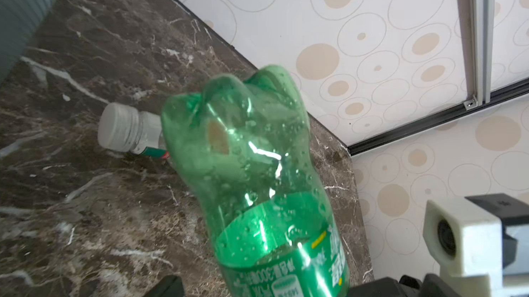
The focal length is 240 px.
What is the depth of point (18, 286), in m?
0.166
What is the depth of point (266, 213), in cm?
9.3
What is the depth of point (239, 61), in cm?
47.0
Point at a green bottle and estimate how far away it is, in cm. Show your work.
Location: (270, 190)
Edge pixels: (210, 238), (326, 195)
Apparent size = sqrt((326 - 210)**2 + (238 - 195)**2) = 124 px
Actual size ~ 5.3 cm
Distance from the camera = focal length * actual size / apparent size = 240 * 5.3 / 124 = 10.3 cm
